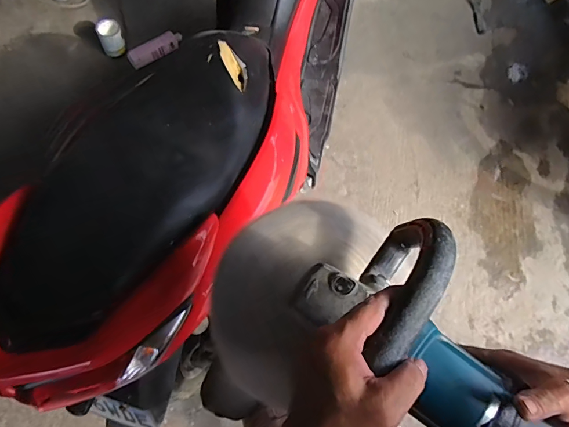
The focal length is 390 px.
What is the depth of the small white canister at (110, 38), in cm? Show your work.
Opposite edges: (105, 18), (117, 57)
True size ≈ 17.8 cm
Apparent size = √((117 − 105)² + (57 − 18)²) = 41 px
Distance from the camera = focal length × true size ÷ apparent size = 390 × 17.8 ÷ 41 = 169.3 cm
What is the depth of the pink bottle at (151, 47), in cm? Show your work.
Opposite edges: (129, 61), (181, 35)
True size ≈ 26.2 cm
Apparent size = √((181 − 129)² + (61 − 35)²) = 58 px
Distance from the camera = focal length × true size ÷ apparent size = 390 × 26.2 ÷ 58 = 176.2 cm
